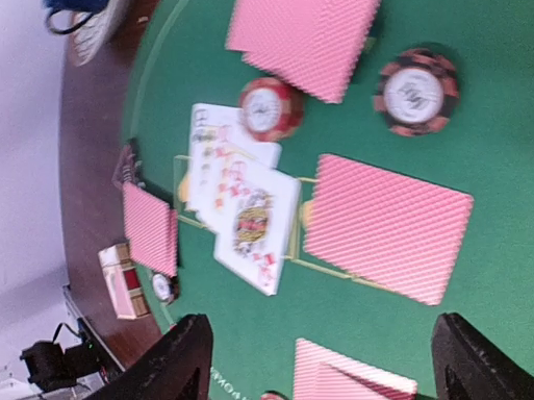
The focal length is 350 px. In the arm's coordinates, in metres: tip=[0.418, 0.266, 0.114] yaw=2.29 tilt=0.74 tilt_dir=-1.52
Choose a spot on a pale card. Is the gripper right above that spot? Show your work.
Pale card: at (261, 195)
Going straight down, the gripper lands at: (431, 255)
Gap right in the picture ≈ -0.116 m
Gap up in the picture ≈ 0.027 m
Picture right, in the arm's axes = (cos(yaw), sin(yaw)) = (cos(2.29), sin(2.29)) = (-0.659, 0.752)
Picture up, in the arm's axes = (-sin(yaw), cos(yaw)) = (-0.752, -0.659)
Move = gap right · picture right + gap up · picture up = -0.116 · (-0.659, 0.752) + 0.027 · (-0.752, -0.659) = (0.056, -0.105) m
New position = tip + move = (0.418, 0.266) + (0.056, -0.105) = (0.474, 0.161) m
Distance to move = √(0.056² + (-0.105)²) = 0.119 m
Lined up (within 0.02 m)? 0.119 ≥ 0.02, so no
